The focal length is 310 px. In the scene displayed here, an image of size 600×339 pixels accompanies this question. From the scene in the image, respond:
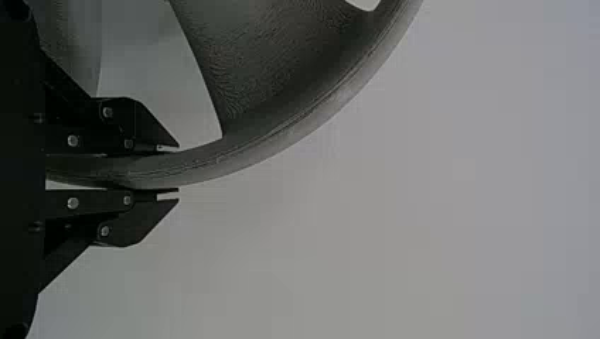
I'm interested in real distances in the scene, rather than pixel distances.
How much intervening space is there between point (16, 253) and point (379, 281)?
0.751 ft

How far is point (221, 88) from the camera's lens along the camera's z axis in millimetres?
139

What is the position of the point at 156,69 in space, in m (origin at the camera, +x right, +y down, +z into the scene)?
(-0.119, -0.084, 0.249)

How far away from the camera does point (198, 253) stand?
0.253 m

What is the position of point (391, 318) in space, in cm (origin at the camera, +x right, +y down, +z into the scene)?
(7.3, 11.9, 24.7)

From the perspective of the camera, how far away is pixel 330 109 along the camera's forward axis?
0.114 metres

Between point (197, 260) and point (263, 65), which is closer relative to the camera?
point (263, 65)

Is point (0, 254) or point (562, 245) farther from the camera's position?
point (562, 245)

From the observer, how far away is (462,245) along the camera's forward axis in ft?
0.794

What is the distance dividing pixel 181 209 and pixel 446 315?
232 millimetres

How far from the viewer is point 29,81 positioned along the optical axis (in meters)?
0.074

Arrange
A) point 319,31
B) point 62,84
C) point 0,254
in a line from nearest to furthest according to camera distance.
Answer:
point 0,254 < point 62,84 < point 319,31

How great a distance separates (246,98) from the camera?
0.137 m

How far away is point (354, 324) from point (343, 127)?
16.0 cm

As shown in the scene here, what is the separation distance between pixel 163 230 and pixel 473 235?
0.826 feet

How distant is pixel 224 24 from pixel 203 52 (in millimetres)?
16

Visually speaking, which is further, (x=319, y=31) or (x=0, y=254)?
(x=319, y=31)

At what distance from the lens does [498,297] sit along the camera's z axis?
0.242 metres

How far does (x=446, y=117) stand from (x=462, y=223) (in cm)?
8.5

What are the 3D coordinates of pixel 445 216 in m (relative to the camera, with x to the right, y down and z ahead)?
(0.114, 0.035, 0.242)

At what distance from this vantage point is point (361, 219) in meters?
0.245

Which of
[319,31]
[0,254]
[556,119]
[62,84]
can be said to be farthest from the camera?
[556,119]

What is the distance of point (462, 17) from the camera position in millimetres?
235
